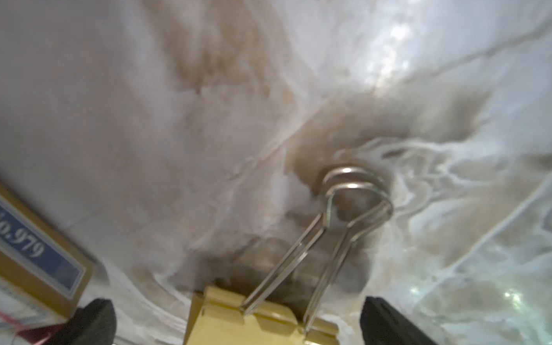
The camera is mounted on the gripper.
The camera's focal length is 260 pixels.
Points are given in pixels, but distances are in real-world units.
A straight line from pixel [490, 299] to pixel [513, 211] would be 46 mm long.
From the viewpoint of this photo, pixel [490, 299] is 114 mm away.
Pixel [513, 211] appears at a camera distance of 86 mm.
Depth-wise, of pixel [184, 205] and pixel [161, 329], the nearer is pixel [184, 205].
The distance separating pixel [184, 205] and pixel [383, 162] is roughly 56 mm.
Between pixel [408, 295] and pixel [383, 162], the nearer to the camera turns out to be pixel [383, 162].
